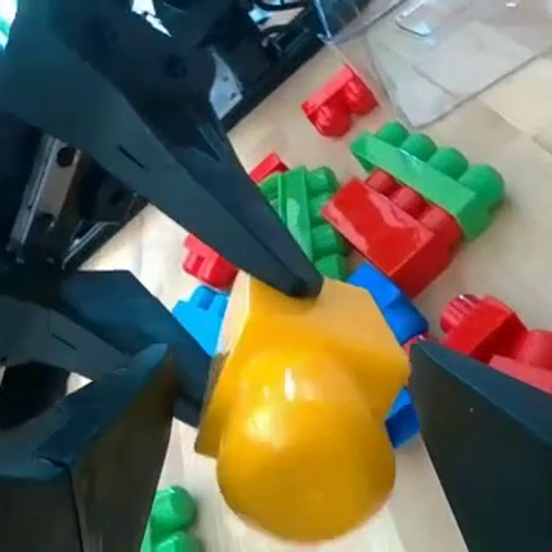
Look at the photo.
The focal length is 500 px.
The green block seen at (298, 190): still ahead of the fingertips after they advance 20 centimeters in the direction they face?
Options: No | Yes
Answer: Yes
Within 2 centimeters, is the end effector aimed at the green block seen at (298, 190)?
Options: Yes | No
Answer: No
